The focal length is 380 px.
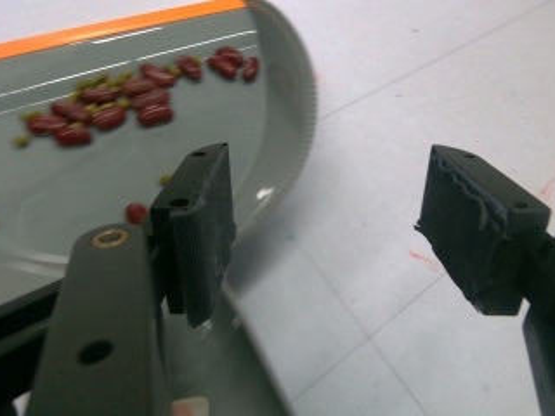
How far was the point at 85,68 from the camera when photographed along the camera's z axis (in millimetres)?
187

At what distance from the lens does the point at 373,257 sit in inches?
6.10

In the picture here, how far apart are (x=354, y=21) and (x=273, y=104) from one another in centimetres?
8.2

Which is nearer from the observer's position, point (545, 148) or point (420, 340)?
point (420, 340)

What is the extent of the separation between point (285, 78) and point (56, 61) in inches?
4.34

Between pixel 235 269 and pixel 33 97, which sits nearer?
pixel 235 269

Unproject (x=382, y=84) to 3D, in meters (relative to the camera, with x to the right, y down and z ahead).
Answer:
(0.057, -0.067, 0.198)

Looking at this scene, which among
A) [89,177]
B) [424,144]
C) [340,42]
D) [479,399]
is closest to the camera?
[479,399]

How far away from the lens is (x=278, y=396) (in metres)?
0.13

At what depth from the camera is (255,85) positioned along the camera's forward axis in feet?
0.63

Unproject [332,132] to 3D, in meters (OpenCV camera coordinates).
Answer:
(0.027, -0.037, 0.182)

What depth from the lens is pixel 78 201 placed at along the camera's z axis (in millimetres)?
157

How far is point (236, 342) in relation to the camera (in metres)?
0.14

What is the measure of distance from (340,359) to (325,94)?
127 mm

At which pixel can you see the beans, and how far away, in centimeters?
[124,96], 18.1 centimeters

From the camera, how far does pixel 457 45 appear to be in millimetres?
216

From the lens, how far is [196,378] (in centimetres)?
13.1

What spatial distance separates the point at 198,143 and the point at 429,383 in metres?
0.14
